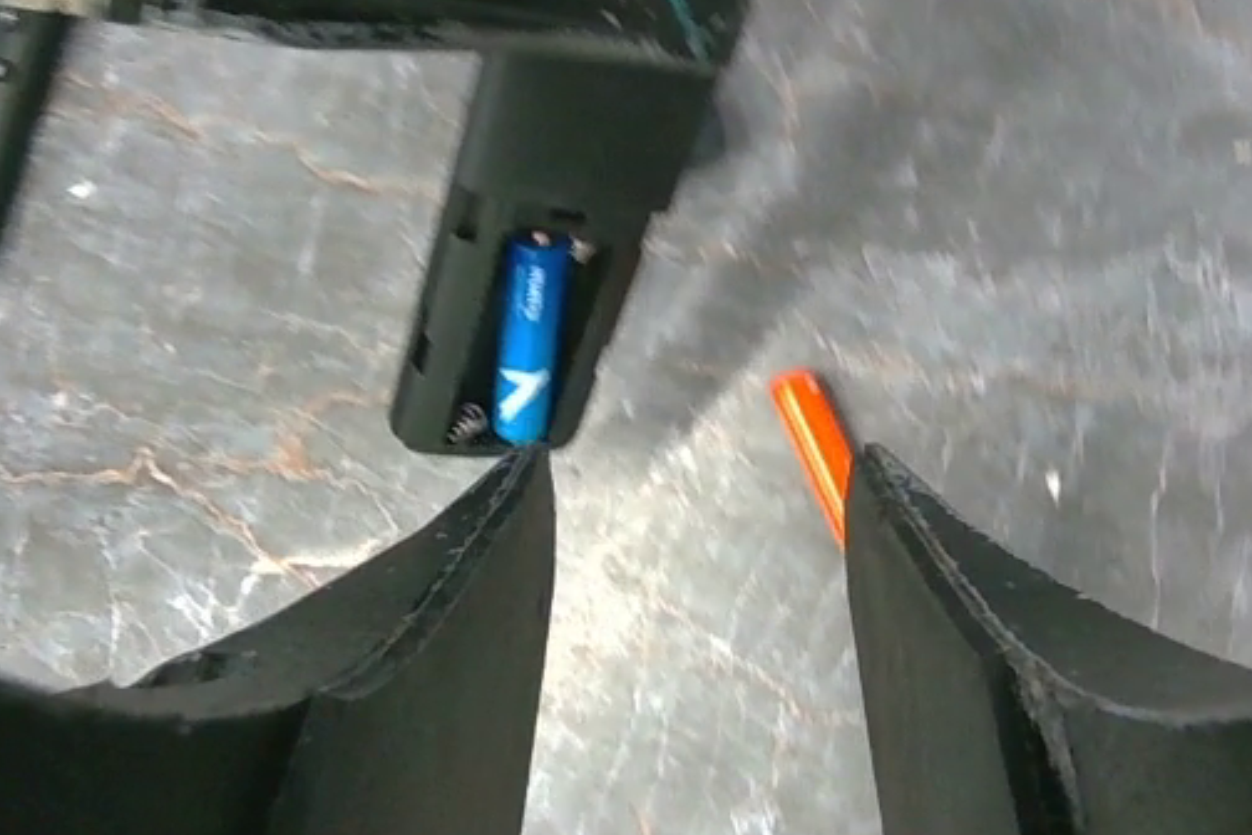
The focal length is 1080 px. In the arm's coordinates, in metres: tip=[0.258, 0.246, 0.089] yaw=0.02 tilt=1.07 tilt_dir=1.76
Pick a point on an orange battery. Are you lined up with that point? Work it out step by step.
Orange battery: at (798, 396)
Spot straight below the gripper: (816, 481)
Offset right in the image ≈ -0.003 m
Offset up in the image ≈ 0.017 m
Image right, in the arm's axes = (cos(yaw), sin(yaw)) = (cos(0.02), sin(0.02)) = (1.000, 0.020)
Image up, in the arm's axes = (-sin(yaw), cos(yaw)) = (-0.020, 1.000)
Move = offset right × image right + offset up × image up = -0.003 × (1.000, 0.020) + 0.017 × (-0.020, 1.000) = (-0.003, 0.017) m
Goal = tip + move = (0.258, 0.246) + (-0.003, 0.017) = (0.255, 0.263) m
Length of the move = √((-0.003)² + 0.017²) = 0.017 m
Lined up (within 0.02 m)? 0.017 < 0.02, so yes
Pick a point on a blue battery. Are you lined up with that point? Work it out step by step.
Blue battery: at (535, 284)
Spot straight below the gripper: (816, 481)
Offset right in the image ≈ -0.035 m
Offset up in the image ≈ 0.032 m
Image right, in the arm's axes = (cos(yaw), sin(yaw)) = (cos(0.02), sin(0.02)) = (1.000, 0.020)
Image up, in the arm's axes = (-sin(yaw), cos(yaw)) = (-0.020, 1.000)
Move = offset right × image right + offset up × image up = -0.035 × (1.000, 0.020) + 0.032 × (-0.020, 1.000) = (-0.036, 0.031) m
Goal = tip + move = (0.258, 0.246) + (-0.036, 0.031) = (0.222, 0.277) m
Length of the move = √((-0.036)² + 0.031²) = 0.048 m
Lined up (within 0.02 m)? 0.048 ≥ 0.02, so no
